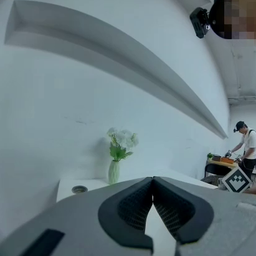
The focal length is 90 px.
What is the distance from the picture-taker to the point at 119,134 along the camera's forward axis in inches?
15.92

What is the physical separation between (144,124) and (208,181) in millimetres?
1062

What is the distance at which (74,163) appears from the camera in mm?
440

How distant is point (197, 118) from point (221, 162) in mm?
1229

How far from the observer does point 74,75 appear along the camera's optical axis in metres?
0.428

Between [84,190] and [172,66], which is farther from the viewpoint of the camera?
[172,66]

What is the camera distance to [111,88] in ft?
1.715

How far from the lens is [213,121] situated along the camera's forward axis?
1244 mm

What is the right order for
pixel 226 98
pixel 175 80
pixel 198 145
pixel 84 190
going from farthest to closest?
1. pixel 226 98
2. pixel 198 145
3. pixel 175 80
4. pixel 84 190

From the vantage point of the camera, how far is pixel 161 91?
2.318 feet

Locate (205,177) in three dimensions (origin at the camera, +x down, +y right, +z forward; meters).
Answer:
(0.631, 0.911, 0.801)

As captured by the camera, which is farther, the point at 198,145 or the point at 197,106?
the point at 198,145

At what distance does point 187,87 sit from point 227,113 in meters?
3.336

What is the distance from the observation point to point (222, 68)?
58.14 inches

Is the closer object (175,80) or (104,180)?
(104,180)

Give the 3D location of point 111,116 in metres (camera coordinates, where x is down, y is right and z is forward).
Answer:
(-0.065, -0.090, 0.528)

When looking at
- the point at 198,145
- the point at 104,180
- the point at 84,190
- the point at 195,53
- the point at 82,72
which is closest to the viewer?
the point at 84,190

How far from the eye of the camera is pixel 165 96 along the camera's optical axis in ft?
2.400

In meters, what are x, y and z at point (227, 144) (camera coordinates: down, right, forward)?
(0.735, 4.103, 2.491)

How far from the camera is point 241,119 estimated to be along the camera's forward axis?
208.4cm

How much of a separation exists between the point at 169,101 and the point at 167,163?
55.7 centimetres

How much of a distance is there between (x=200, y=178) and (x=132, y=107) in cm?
179.4

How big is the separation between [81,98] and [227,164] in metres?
2.384
